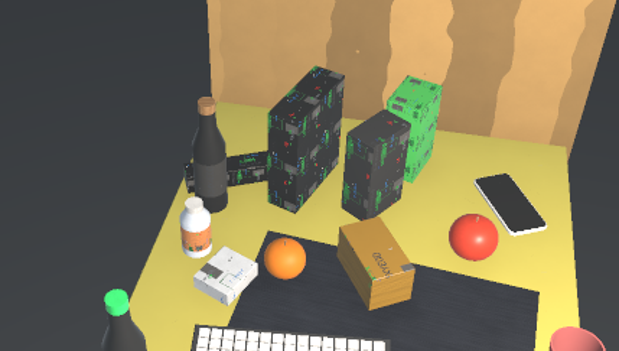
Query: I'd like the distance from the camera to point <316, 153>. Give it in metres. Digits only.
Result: 1.53
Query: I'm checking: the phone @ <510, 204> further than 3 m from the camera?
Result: no
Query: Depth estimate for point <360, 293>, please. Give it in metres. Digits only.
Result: 1.40
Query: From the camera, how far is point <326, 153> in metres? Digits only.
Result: 1.57
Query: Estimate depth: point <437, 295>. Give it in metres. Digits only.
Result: 1.41
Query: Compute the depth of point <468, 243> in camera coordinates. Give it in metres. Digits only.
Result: 1.43
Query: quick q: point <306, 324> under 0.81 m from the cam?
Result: no
